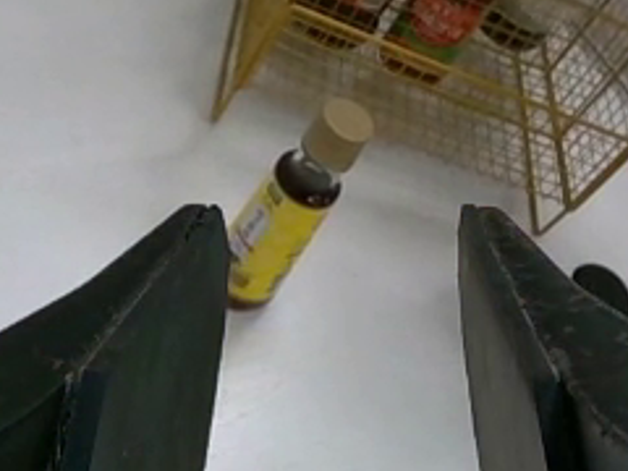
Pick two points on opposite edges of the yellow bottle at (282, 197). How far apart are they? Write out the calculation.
Real size ≈ 3.6 cm
Endpoints: (261, 183), (320, 222)
Size in the image = sqrt((320 - 261)^2 + (222 - 183)^2) = 71 px
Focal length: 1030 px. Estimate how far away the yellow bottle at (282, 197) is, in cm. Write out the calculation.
Distance = focal length * real size / size in the image = 1030 * 3.6 / 71 = 52.2 cm
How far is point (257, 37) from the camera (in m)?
0.640
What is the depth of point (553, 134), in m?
0.771
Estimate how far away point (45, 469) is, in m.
0.069
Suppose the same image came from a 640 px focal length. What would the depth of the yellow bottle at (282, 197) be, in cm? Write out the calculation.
Distance = focal length * real size / size in the image = 640 * 3.6 / 71 = 32.5 cm
